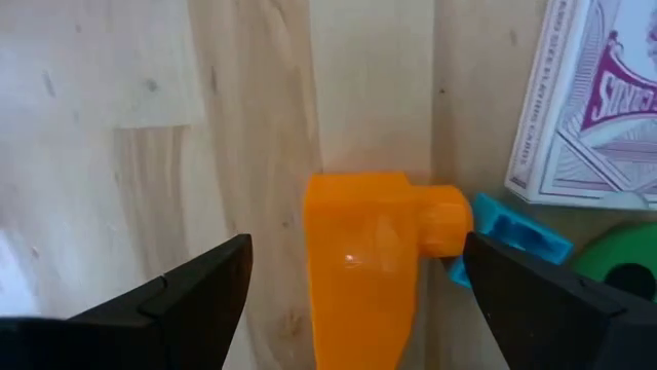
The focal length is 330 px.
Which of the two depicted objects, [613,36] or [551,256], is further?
[551,256]

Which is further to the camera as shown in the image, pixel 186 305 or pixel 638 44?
pixel 638 44

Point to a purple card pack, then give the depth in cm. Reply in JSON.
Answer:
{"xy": [589, 103], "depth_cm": 10.6}

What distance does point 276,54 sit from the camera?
122mm

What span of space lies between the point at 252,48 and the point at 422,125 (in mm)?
70

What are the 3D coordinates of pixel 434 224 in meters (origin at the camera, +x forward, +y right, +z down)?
(0.113, 0.035, 0.012)

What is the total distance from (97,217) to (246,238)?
86 mm

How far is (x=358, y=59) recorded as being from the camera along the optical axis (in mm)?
121

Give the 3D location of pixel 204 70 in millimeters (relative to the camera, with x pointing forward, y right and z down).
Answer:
(124, -47, -44)

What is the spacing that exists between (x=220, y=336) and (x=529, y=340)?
0.245 feet

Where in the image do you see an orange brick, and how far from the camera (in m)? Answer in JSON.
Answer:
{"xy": [365, 261], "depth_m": 0.111}

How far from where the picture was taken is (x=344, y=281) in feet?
0.370

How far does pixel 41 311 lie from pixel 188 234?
0.089 m

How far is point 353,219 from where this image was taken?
107 mm

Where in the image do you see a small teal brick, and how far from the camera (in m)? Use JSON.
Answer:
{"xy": [509, 231], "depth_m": 0.119}

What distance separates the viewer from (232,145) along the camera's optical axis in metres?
0.133

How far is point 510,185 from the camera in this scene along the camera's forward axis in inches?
5.12

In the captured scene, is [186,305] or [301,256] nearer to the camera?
[186,305]

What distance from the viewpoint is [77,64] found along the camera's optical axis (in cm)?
12.4

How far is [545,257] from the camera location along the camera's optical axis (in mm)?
121
